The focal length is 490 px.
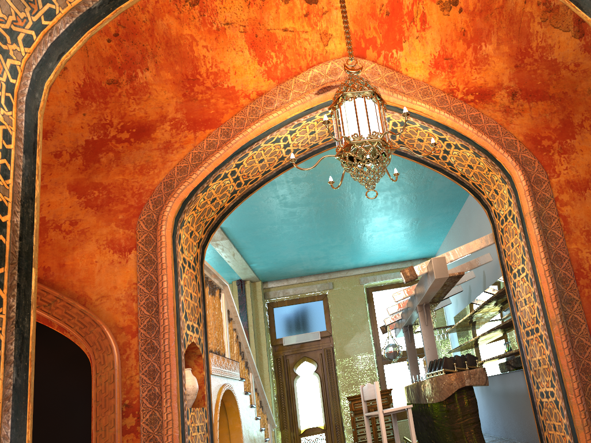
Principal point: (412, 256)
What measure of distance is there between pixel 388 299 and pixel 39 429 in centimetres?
857

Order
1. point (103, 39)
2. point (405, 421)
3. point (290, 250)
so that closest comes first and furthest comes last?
1. point (103, 39)
2. point (290, 250)
3. point (405, 421)

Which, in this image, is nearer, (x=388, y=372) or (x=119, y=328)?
(x=119, y=328)

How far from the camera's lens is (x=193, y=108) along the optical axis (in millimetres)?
5136

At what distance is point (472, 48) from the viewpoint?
18.3 ft

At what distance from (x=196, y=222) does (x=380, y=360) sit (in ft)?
25.4

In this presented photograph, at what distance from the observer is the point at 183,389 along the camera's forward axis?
4.56 m

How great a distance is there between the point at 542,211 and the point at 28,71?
4.37 m

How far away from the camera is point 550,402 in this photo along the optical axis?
5.24 meters

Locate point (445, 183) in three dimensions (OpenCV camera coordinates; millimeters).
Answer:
(518, -1273, 8499)

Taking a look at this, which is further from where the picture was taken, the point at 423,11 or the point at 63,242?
the point at 423,11

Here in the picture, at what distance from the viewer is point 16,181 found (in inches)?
97.7

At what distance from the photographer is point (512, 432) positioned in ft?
28.0

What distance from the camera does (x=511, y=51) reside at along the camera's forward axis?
5.66 meters

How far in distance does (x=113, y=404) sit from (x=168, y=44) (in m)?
3.49

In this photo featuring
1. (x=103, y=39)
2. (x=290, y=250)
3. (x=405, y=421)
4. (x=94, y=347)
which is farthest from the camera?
(x=405, y=421)

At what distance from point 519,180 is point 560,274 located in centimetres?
111

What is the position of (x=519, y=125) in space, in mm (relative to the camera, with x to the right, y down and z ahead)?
(1169, -1484, 5555)

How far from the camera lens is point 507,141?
17.9 ft

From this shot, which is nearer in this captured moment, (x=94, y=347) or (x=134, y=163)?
(x=94, y=347)

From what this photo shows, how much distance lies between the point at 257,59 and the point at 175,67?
0.82 metres

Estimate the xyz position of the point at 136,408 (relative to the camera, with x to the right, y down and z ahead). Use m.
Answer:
(-2.40, 1.32, 4.29)

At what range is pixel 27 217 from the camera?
8.32 feet
